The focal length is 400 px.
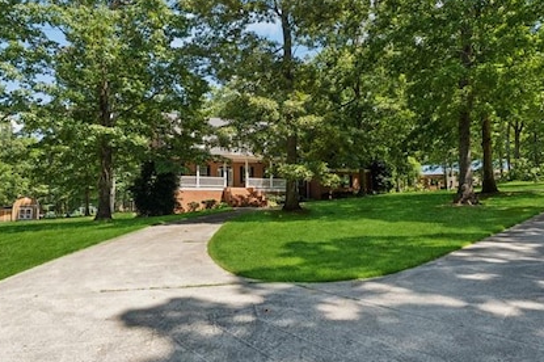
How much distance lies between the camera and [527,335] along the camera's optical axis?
364cm

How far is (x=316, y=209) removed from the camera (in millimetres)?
17353

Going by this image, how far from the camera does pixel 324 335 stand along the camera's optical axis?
371 cm

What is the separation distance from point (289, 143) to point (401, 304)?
33.8 feet

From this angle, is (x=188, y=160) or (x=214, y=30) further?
(x=188, y=160)

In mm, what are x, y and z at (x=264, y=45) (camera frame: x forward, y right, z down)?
(14416, -342, -4924)

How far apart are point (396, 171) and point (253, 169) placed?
10930 mm

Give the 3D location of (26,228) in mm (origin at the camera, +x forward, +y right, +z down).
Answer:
(15924, -10467, 2037)

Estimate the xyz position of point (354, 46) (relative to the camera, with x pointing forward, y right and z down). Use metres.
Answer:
(16.12, 3.19, -5.33)

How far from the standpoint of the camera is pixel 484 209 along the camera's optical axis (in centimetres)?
1368

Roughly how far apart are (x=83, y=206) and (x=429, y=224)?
48.2 meters

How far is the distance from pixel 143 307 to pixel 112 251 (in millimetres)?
4774

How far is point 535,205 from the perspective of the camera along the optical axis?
13.7 metres

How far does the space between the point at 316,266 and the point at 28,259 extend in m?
6.36

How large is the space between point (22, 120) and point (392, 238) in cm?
1465

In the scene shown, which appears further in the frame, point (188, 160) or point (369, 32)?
point (188, 160)

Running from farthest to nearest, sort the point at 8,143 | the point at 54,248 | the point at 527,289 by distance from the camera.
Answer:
the point at 8,143 > the point at 54,248 > the point at 527,289

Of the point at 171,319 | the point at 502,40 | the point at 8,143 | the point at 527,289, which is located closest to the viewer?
the point at 171,319

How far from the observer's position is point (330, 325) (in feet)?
12.9

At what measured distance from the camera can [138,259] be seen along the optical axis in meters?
7.86

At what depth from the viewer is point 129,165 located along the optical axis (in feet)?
69.1

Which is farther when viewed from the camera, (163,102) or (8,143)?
(8,143)

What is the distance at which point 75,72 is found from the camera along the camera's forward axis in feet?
53.2
